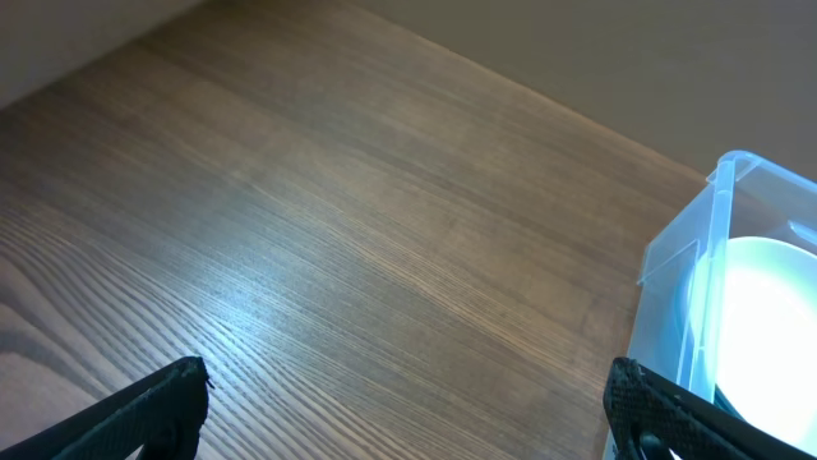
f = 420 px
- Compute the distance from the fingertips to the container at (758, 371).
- 44.2 cm
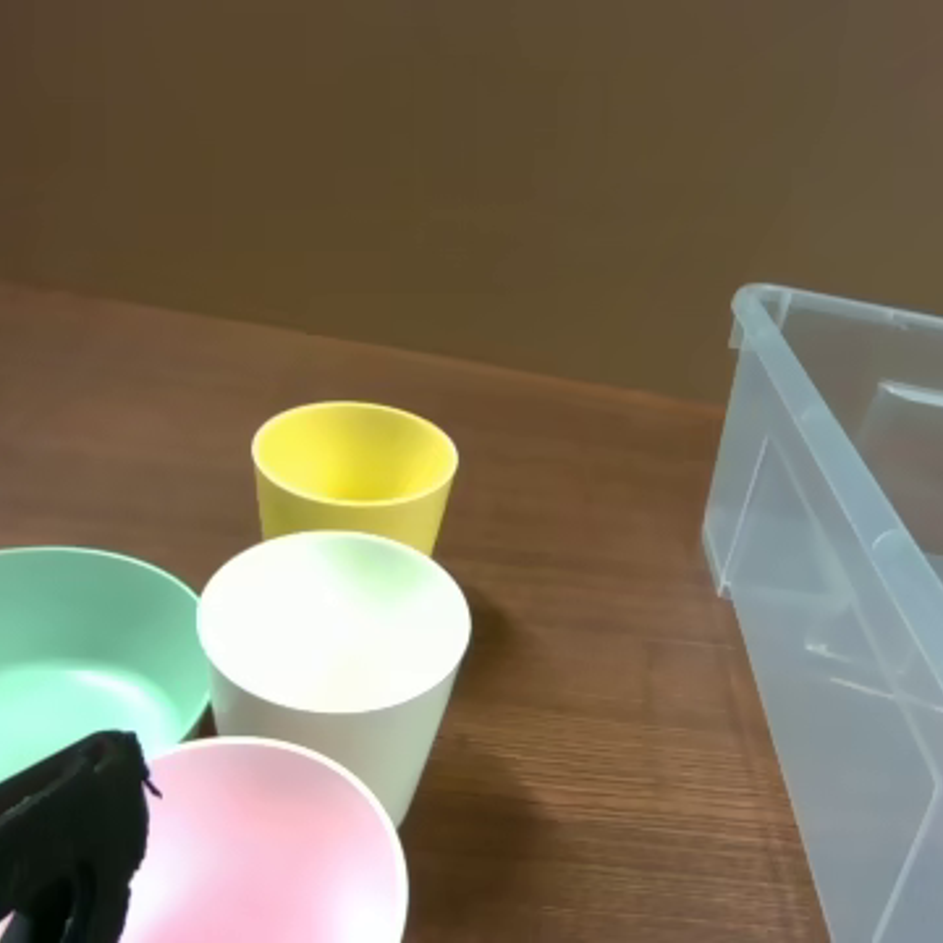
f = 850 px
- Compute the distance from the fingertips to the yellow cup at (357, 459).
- 27.9 cm
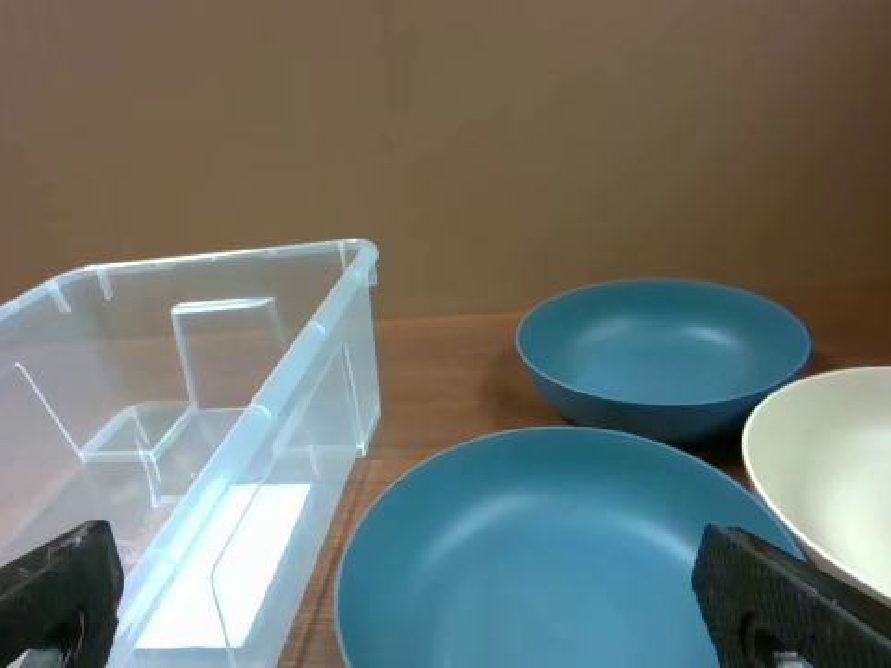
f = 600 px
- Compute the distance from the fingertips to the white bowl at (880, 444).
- 37.4 cm
